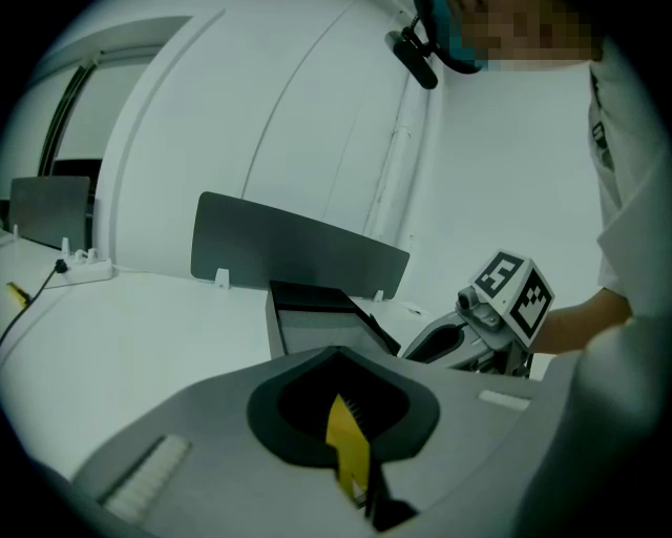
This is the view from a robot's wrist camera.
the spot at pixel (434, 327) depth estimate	19.5 cm
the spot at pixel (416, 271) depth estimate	86.5 cm
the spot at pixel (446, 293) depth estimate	72.6 cm
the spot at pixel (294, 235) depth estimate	45.4 cm
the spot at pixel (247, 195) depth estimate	46.5 cm
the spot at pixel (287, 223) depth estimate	43.3 cm
